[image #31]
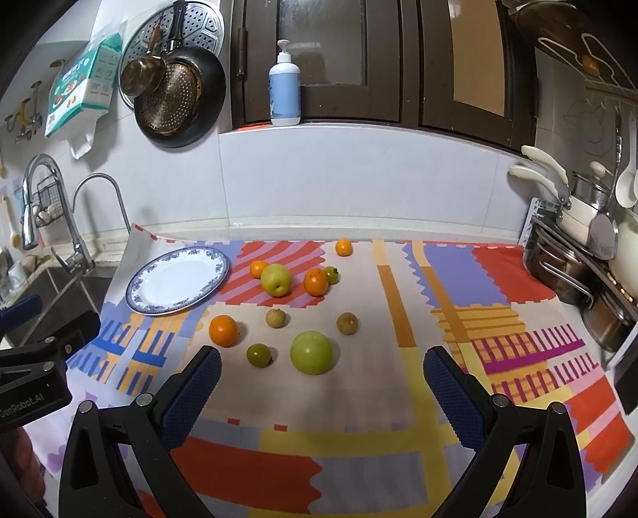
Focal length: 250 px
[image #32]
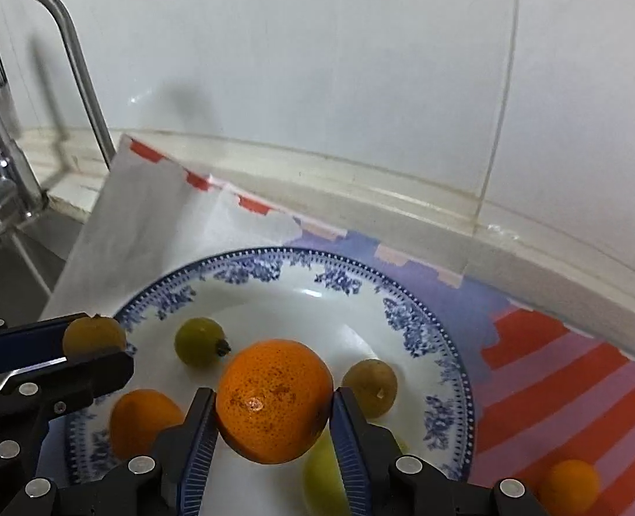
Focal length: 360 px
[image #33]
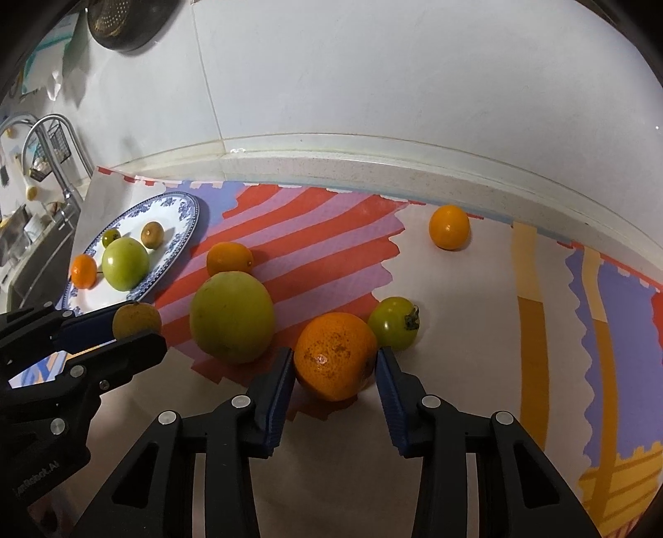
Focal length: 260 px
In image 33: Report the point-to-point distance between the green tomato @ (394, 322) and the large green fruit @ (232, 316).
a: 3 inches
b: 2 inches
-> a
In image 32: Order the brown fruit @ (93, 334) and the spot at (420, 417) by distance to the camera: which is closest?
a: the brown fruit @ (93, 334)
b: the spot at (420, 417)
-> a
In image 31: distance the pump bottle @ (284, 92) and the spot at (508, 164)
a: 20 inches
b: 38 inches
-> a
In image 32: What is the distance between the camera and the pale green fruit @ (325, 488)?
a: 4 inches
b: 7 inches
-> a
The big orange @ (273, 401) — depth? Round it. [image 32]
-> 4 inches
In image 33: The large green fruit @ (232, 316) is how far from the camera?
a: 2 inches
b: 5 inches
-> b
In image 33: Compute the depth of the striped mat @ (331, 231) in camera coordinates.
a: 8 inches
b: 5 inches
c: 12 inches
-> a
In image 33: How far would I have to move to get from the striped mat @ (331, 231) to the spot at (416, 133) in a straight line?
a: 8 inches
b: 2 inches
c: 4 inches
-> c
